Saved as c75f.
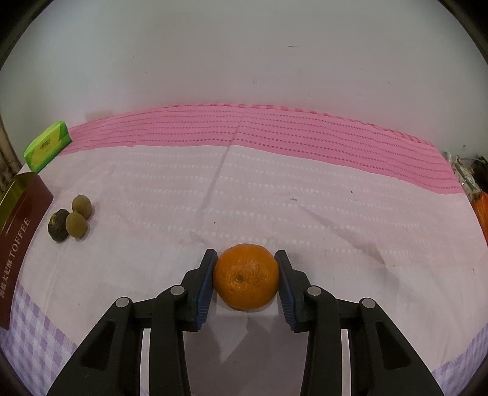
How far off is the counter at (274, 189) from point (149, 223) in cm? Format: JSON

{"answer_cm": 11.3}

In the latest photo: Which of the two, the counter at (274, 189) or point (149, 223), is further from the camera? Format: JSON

{"answer": "counter at (274, 189)"}

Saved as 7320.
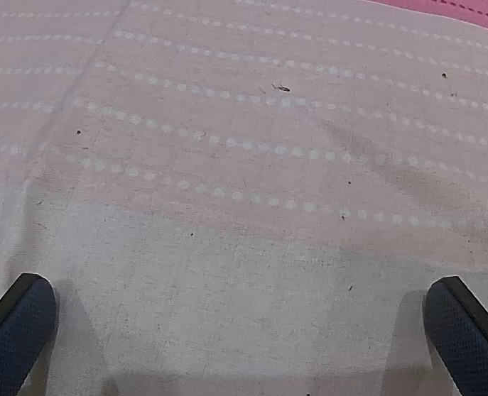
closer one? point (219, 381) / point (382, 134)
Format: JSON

{"answer": "point (219, 381)"}

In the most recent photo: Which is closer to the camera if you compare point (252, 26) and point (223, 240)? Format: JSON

{"answer": "point (223, 240)"}

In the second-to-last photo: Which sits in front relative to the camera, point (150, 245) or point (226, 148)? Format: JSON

{"answer": "point (150, 245)"}

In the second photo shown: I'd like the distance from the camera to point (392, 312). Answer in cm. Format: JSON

{"answer_cm": 11.2}

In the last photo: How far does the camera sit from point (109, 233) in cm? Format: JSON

{"answer_cm": 12.2}

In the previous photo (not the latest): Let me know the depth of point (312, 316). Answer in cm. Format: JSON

{"answer_cm": 6.6}

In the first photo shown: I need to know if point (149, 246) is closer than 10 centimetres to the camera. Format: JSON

{"answer": false}

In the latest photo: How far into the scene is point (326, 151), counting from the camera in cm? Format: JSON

{"answer_cm": 13.7}

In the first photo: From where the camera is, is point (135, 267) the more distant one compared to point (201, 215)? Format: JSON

{"answer": false}

